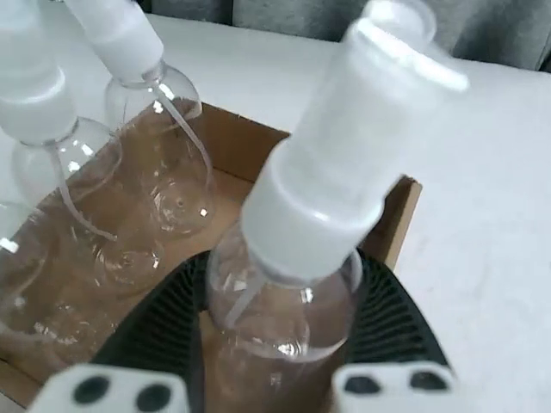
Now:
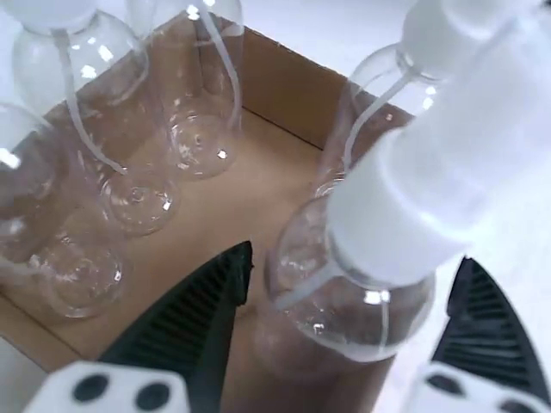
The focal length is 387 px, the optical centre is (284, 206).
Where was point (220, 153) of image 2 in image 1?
[202, 211]
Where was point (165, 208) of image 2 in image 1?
[155, 267]
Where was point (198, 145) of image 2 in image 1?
[180, 208]
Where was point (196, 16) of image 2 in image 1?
[161, 109]
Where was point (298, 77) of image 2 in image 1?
[262, 140]
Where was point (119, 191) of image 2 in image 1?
[111, 257]
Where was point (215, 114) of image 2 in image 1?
[192, 180]
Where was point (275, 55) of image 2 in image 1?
[239, 124]
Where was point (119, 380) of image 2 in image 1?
on the gripper
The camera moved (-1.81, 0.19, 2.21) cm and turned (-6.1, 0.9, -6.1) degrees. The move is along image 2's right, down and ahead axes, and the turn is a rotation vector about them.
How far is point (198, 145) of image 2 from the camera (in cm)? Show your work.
In image 1: (180, 208)
Lens distortion: small
Corrected for the turn = (180, 208) rotated by (6.1, -0.9, 6.1) degrees = (175, 155)
Shift in x = 175 - 198 = -23 px
Pixels from centre = 175 - 284 = -109 px
Depth = (focal length * move right - pixels from centre * move ahead) / shift = (387 * (-1.81) - (-109) * 2.21) / (-23) = (-700.47 - (-240.89)) / (-23) = -459.58 / (-23) = 20.0 cm
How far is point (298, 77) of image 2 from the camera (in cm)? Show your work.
In image 1: (262, 140)
Lens distortion: small
Corrected for the turn = (262, 140) rotated by (6.1, -0.9, 6.1) degrees = (265, 94)
Shift in x = 265 - 298 = -33 px
Pixels from centre = 265 - 284 = -19 px
Depth = (focal length * move right - pixels from centre * move ahead) / shift = (387 * (-1.81) - (-19) * 2.21) / (-33) = (-700.47 - (-41.99)) / (-33) = -658.48 / (-33) = 20.0 cm
